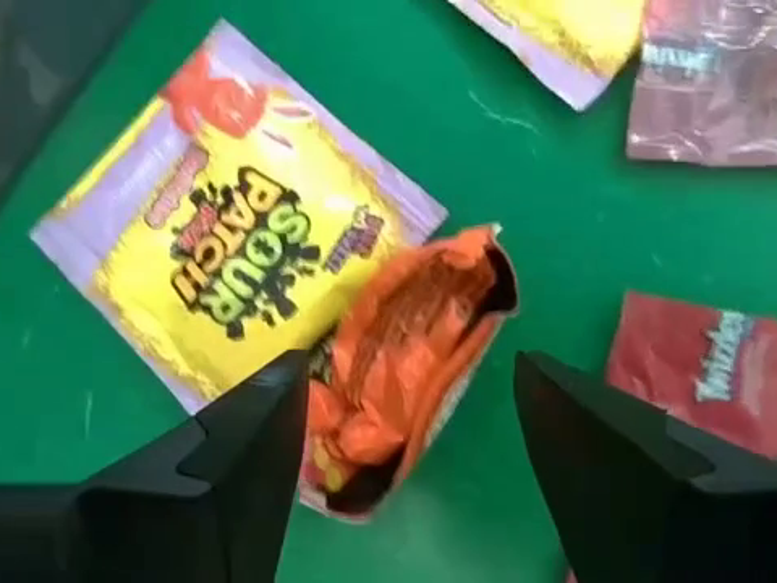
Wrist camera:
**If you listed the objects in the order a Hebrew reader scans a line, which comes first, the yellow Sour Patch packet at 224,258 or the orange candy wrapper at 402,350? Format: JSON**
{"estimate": "the orange candy wrapper"}

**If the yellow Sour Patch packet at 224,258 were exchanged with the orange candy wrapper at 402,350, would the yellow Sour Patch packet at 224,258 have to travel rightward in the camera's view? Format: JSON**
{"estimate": "yes"}

